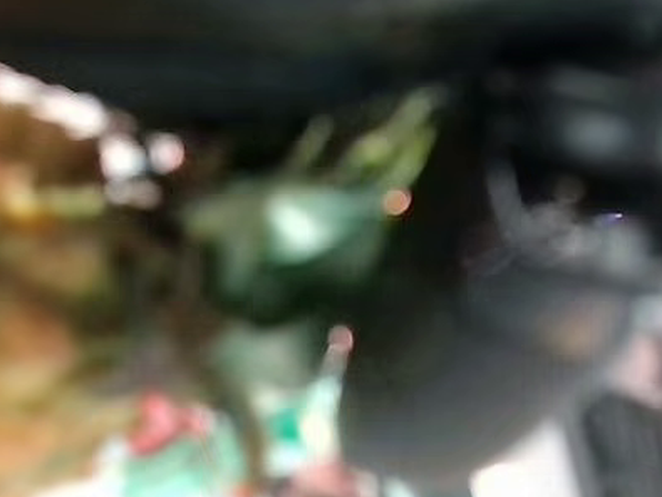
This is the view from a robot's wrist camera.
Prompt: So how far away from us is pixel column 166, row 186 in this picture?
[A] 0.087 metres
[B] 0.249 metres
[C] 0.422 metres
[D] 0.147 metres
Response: A

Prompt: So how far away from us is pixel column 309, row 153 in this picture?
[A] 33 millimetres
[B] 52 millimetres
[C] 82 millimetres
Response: C

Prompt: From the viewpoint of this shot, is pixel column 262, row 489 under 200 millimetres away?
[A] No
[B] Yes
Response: B

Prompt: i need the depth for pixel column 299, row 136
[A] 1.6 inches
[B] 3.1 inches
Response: B

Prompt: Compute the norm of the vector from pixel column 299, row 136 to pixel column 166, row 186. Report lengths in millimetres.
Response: 26 millimetres.

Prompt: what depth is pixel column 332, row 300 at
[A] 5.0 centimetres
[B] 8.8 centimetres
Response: B

